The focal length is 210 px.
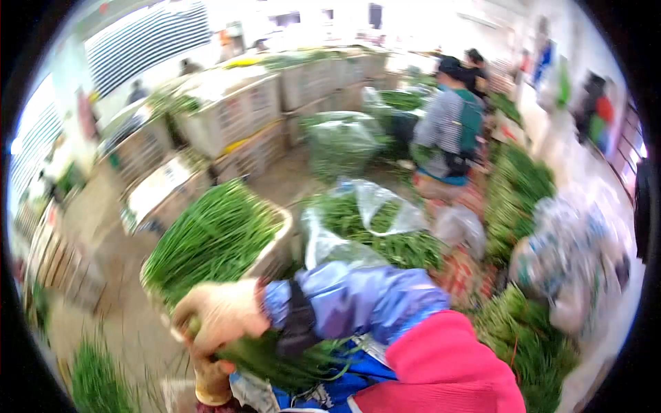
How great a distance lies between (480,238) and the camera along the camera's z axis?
1.059m

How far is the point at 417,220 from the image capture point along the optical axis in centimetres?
83.5

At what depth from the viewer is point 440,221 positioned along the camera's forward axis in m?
1.212

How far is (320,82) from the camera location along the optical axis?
63.31 inches

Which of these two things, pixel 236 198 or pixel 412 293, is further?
pixel 236 198

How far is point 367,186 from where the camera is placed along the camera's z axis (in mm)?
867

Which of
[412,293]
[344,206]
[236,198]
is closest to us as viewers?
[412,293]

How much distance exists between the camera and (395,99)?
4.990 feet

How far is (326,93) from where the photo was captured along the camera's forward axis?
1.706 metres

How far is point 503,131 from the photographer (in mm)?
2219

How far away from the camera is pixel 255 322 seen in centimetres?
20.3

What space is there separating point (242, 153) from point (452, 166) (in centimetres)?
142.1

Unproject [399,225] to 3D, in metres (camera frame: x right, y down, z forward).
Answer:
(0.277, 0.054, 0.797)

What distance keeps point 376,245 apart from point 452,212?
76.4cm

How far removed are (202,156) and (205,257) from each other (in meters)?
0.823

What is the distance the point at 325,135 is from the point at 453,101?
0.843 metres

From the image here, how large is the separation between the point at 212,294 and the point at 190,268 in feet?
1.953

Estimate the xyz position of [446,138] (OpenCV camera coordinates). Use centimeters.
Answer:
(69.7, -43.7, 106.7)

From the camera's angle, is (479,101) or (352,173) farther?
(352,173)

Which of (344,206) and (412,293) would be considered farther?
(344,206)

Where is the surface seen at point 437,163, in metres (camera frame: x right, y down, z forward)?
(0.680, -0.304, 1.186)

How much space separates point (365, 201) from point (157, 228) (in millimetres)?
1181

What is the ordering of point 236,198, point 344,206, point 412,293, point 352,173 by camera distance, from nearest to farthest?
point 412,293
point 236,198
point 344,206
point 352,173
